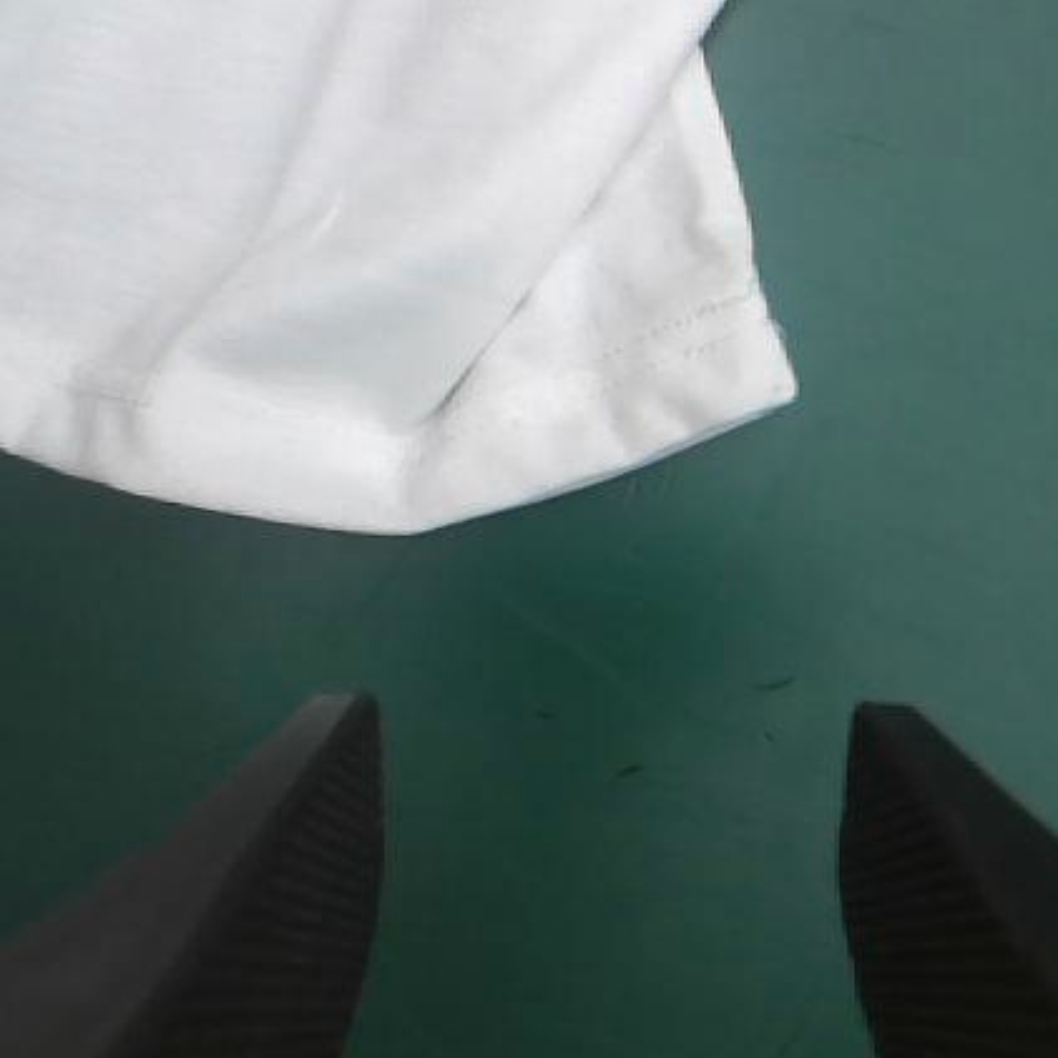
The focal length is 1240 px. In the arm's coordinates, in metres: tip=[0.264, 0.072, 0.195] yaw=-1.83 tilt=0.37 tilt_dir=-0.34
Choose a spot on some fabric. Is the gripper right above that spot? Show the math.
Fabric: at (310, 219)
Going straight down, the gripper lands at: (586, 634)
Error right in the picture ≈ -0.051 m
Error up in the picture ≈ 0.075 m
Picture right, in the arm's axes = (cos(yaw), sin(yaw)) = (cos(-1.83), sin(-1.83)) = (-0.256, -0.967)
Picture up, in the arm's axes = (-sin(yaw), cos(yaw)) = (0.967, -0.256)
Move = error right × picture right + error up × picture up = -0.051 × (-0.256, -0.967) + 0.075 × (0.967, -0.256) = (0.086, 0.030) m
Goal = tip + move = (0.264, 0.072) + (0.086, 0.030) = (0.350, 0.102) m
Distance to move = √(0.086² + 0.030²) = 0.091 m
Lined up (within 0.02 m)? 0.091 ≥ 0.02, so no
